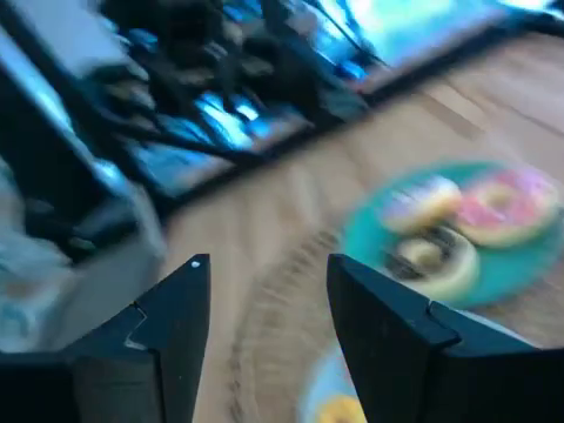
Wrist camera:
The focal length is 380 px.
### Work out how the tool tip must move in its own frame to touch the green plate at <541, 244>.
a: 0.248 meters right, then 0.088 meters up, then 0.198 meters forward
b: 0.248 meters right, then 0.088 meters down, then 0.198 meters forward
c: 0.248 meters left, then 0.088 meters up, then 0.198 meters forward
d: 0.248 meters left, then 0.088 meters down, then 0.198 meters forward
b: 0.248 meters right, then 0.088 meters down, then 0.198 meters forward

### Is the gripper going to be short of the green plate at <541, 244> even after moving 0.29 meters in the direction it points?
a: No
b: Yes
a: No

